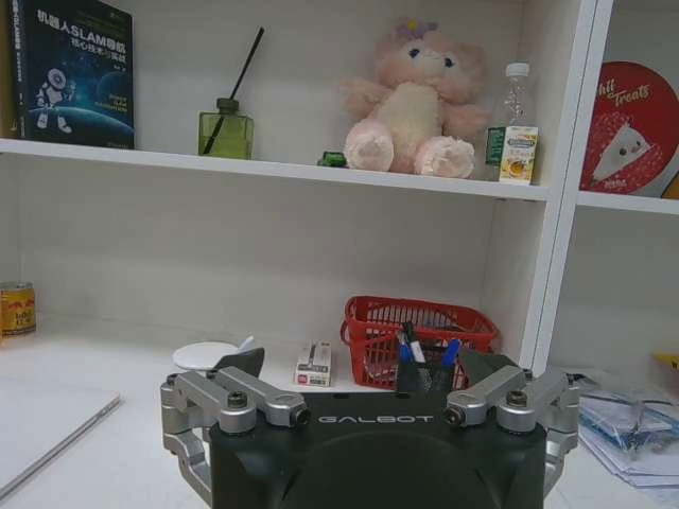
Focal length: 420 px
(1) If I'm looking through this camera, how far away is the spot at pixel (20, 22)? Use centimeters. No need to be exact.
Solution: 59 centimeters
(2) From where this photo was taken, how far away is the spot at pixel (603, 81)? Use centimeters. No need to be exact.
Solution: 62 centimeters
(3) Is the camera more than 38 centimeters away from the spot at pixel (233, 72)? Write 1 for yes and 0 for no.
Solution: 1
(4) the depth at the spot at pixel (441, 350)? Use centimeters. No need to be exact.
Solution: 58 centimeters
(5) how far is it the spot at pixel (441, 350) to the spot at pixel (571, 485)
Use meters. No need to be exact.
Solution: 0.21 meters
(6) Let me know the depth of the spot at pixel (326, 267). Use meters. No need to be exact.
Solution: 0.80 meters
